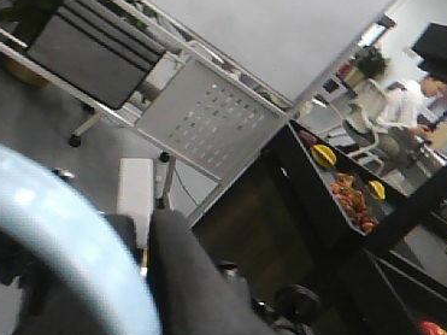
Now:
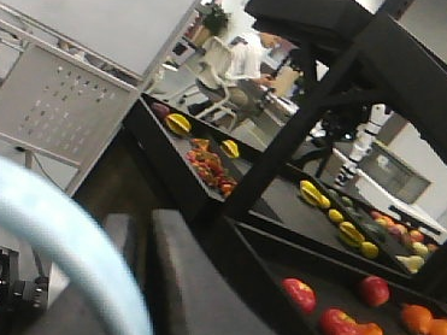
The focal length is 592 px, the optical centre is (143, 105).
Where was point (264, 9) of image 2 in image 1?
[434, 48]
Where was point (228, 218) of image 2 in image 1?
[368, 252]
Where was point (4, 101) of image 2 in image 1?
[158, 110]
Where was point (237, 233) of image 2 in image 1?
[377, 267]
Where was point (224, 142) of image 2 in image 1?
[370, 182]
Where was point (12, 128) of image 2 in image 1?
[163, 134]
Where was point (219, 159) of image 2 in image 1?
[363, 197]
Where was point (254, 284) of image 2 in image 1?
[389, 321]
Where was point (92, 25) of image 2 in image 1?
[252, 47]
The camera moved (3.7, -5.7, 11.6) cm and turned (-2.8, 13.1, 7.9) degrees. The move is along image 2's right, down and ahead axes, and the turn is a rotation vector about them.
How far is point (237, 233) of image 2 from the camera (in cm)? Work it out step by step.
In image 1: (377, 267)
Lens distortion: small
Corrected for the turn = (377, 267) rotated by (2.8, -13.1, -7.9) degrees = (246, 205)
Parallax in y = 205 - 233 = -28 px
Pixels from centre = 205 - 105 = 100 px
Depth = (focal length * move down - pixels from centre * move ahead) / parallax = (592 * (-5.7) - 100 * 11.6) / (-28) = (-3374.4 - 1160) / (-28) = -4534.4 / (-28) = 161.9 cm
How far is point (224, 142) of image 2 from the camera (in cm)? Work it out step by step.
In image 1: (370, 182)
Lens distortion: small
Corrected for the turn = (370, 182) rotated by (2.8, -13.1, -7.9) degrees = (231, 128)
Parallax in y = 128 - 142 = -14 px
Pixels from centre = 128 - 105 = 23 px
Depth = (focal length * move down - pixels from centre * move ahead) / parallax = (592 * (-5.7) - 23 * 11.6) / (-14) = (-3374.4 - 266.8) / (-14) = -3641.2 / (-14) = 260.1 cm
